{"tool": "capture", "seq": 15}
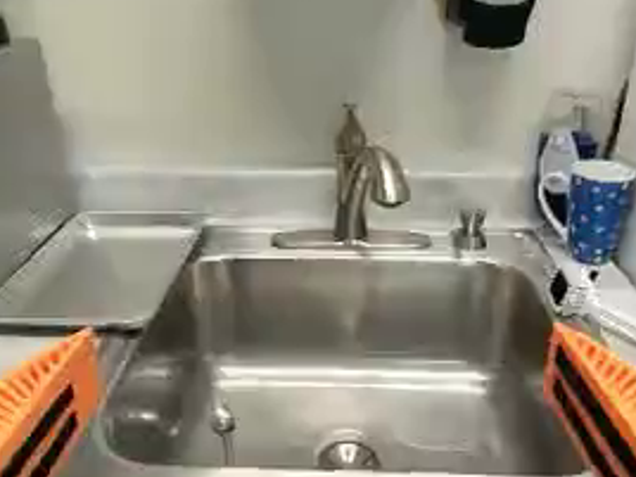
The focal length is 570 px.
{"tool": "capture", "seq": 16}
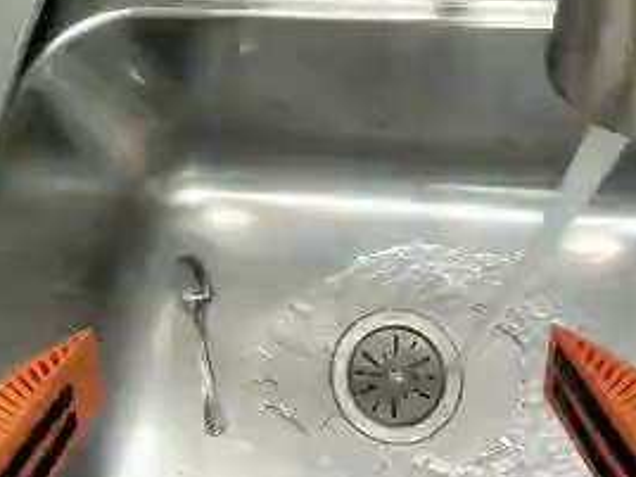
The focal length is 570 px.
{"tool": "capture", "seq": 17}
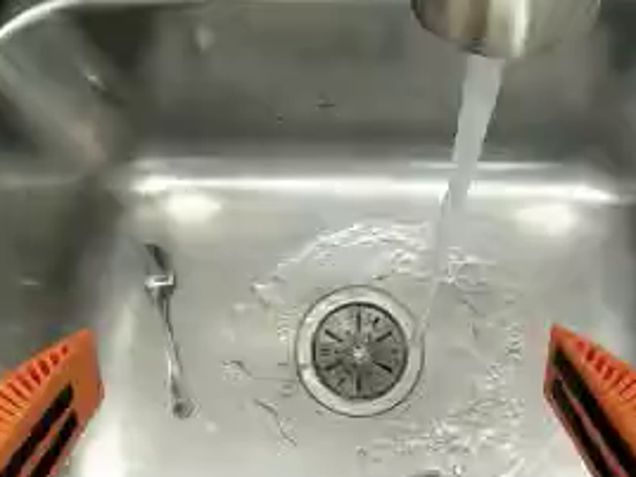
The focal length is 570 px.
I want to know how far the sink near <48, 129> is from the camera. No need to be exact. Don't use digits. Sixteen inches
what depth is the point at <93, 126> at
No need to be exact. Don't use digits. Eighteen inches
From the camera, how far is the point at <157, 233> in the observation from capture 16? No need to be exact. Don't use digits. Twenty inches
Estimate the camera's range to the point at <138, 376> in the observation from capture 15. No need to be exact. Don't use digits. Twenty-six inches
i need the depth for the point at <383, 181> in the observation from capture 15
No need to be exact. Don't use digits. Twenty-five inches
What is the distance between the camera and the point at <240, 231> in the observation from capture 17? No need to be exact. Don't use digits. Twenty inches
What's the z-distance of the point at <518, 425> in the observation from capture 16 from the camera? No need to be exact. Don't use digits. Eighteen inches
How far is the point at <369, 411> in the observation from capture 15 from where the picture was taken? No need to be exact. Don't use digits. Thirty-three inches
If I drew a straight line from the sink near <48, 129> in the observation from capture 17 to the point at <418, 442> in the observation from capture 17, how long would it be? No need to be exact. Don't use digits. Fifteen inches
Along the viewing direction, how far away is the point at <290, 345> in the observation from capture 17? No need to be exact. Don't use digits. Nineteen inches
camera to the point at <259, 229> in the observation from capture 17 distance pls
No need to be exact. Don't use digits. Twenty inches
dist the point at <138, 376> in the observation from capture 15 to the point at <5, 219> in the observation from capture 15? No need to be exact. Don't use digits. Eleven inches
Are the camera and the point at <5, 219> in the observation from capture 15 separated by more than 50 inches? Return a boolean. False
